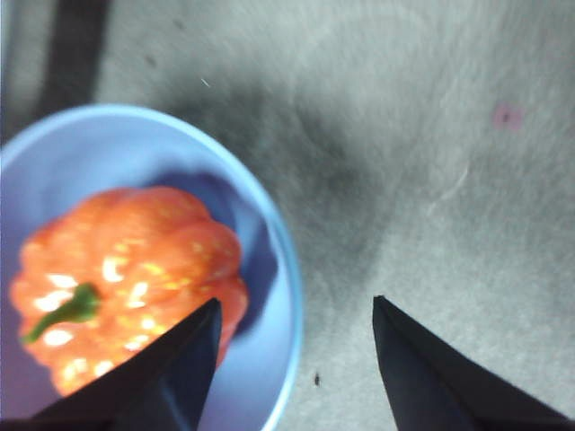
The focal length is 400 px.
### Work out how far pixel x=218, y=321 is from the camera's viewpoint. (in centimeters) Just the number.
12.0

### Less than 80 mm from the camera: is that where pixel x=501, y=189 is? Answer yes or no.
no

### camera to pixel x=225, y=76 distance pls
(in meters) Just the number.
0.184

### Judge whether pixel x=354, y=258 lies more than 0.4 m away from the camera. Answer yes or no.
no

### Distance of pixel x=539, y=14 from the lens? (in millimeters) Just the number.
154

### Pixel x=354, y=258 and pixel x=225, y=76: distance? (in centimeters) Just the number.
10.0

